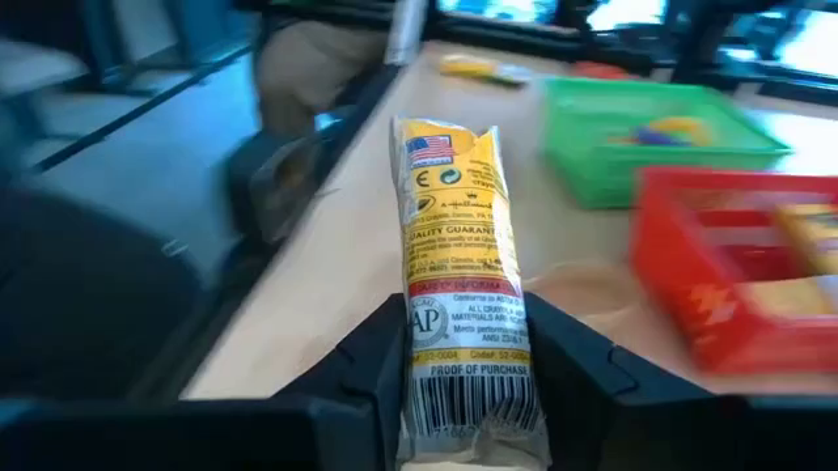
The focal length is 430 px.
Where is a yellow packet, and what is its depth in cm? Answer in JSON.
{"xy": [473, 416], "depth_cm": 7.7}
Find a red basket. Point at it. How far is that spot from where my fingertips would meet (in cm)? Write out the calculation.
Where the fingertips would meet: pixel (468, 307), depth ≈ 10.9 cm
Red basket: pixel (705, 267), depth ≈ 19.0 cm
Ahead = object depth - fingertip depth = 19.0 - 10.9 = 8.1 cm
Right of the fingertips ≈ 11.5 cm
Down from the fingertips ≈ -0.4 cm
Total distance = √(ahead² + right² + down²) = √(8.1² + 11.5² + (-0.4)²) = 14.1 cm
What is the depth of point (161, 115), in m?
2.054
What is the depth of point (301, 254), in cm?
24.0
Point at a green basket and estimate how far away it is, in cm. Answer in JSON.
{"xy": [597, 109], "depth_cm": 35.8}
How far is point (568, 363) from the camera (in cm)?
7.1
